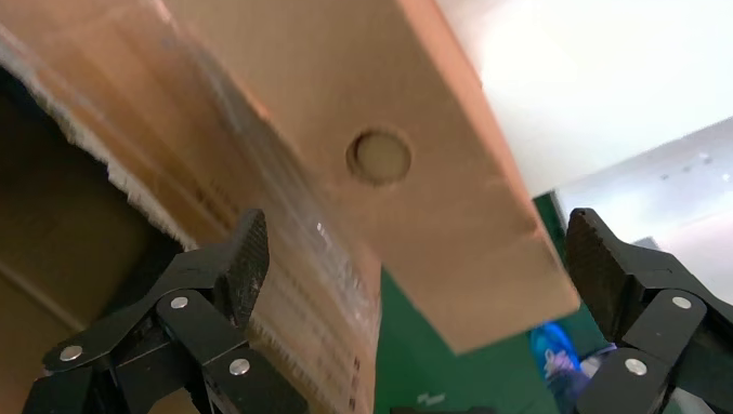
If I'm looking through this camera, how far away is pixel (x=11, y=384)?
15.4 inches, roughly.

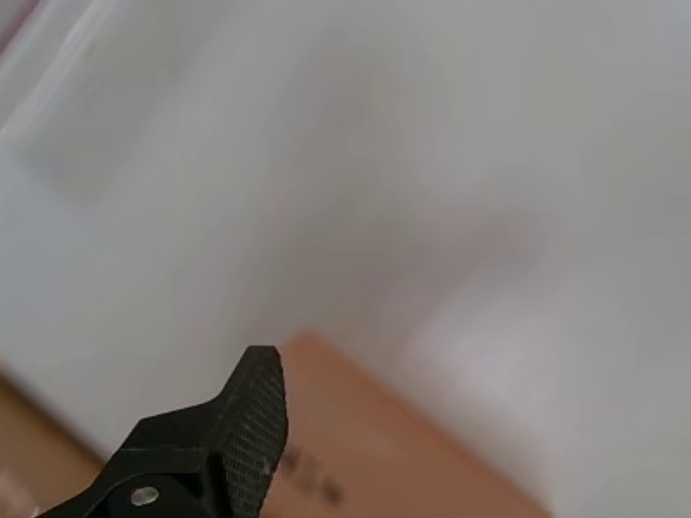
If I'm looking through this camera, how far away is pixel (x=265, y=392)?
5.9 inches, roughly.

